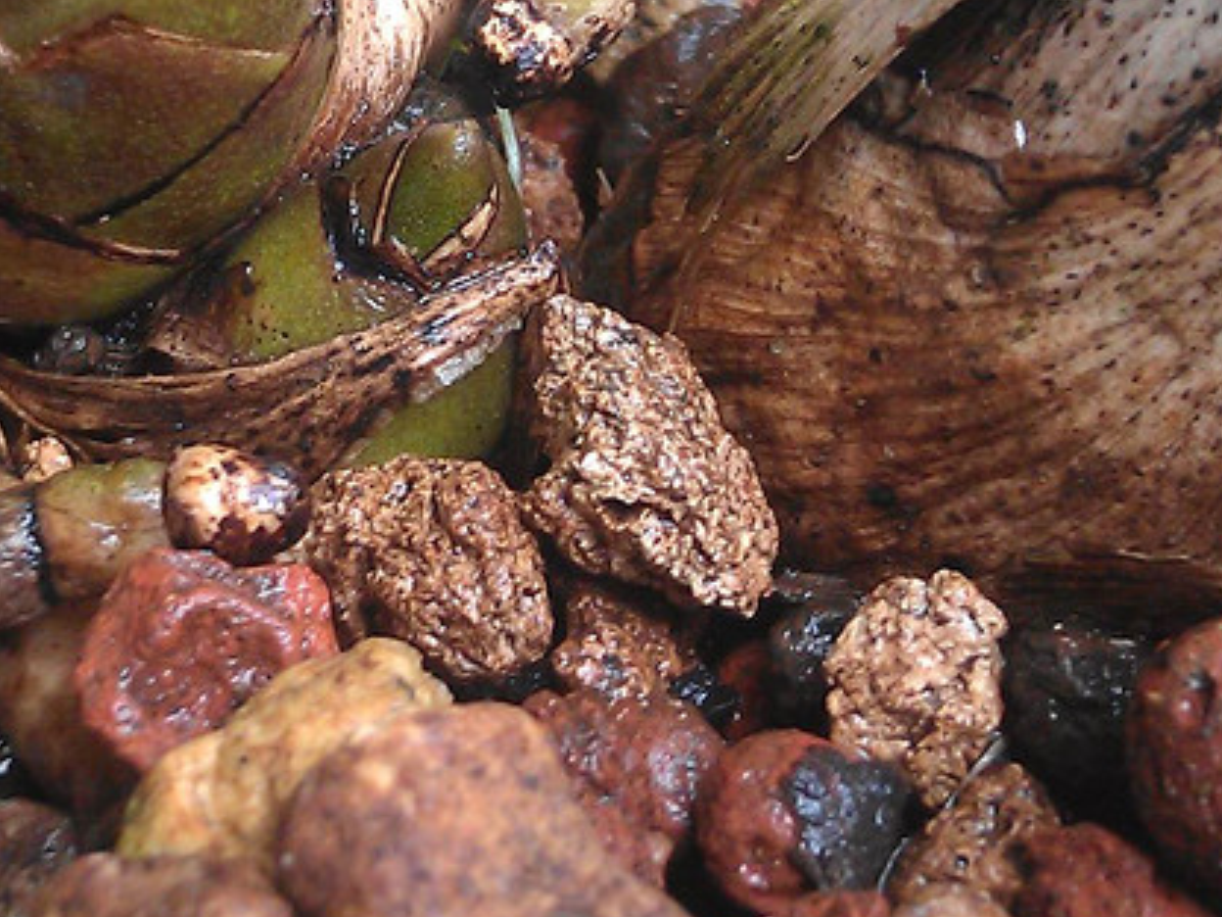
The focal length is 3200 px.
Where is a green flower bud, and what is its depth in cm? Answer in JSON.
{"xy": [110, 19], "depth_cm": 10.4}
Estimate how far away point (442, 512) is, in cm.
10.9
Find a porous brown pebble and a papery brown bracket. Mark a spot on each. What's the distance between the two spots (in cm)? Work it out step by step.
Porous brown pebble: at (492, 892), depth ≈ 8.8 cm
Papery brown bracket: at (292, 386), depth ≈ 11.6 cm
Difference across the image ≈ 1.3 cm
Depth difference = 11.6 - 8.8 = 2.8 cm
Straight-line distance = √(difference across the image² + depth difference²) = √(1.3² + 2.8²) = 3.1 cm
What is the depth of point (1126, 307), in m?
0.105
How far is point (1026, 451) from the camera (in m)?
0.108
